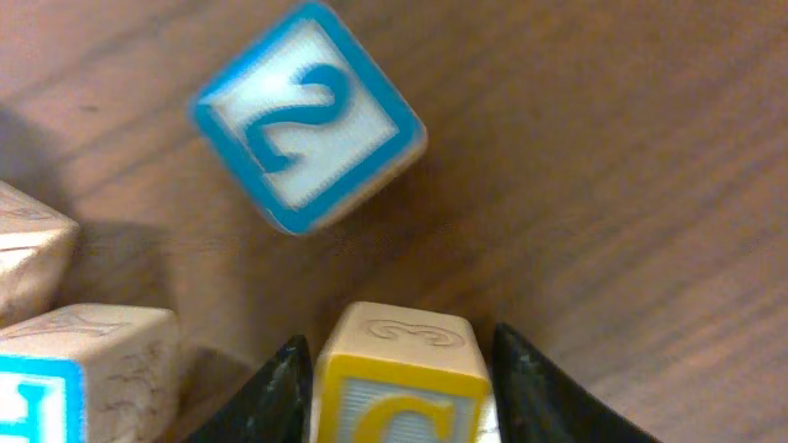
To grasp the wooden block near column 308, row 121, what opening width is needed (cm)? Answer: ~3.0 cm
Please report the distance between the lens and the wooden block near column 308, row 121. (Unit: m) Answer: ~0.067 m
